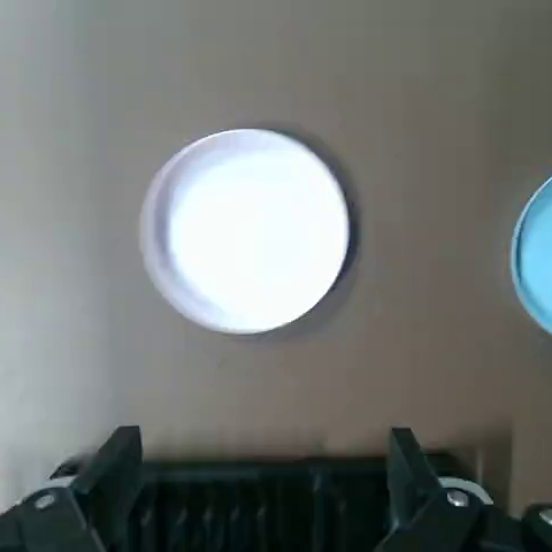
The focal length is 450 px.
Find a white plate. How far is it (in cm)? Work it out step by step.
Pixel: (246, 221)
Edge pixels: (171, 303), (316, 158)
Size in the image = sqrt((316 - 171)^2 + (303 - 158)^2) = 205 px
Actual size ≈ 19.6 cm
Distance from the camera = focal length * actual size / size in the image = 450 * 19.6 / 205 = 43.0 cm
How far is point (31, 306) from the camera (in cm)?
42.9
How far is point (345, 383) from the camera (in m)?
0.451
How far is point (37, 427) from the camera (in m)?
0.442
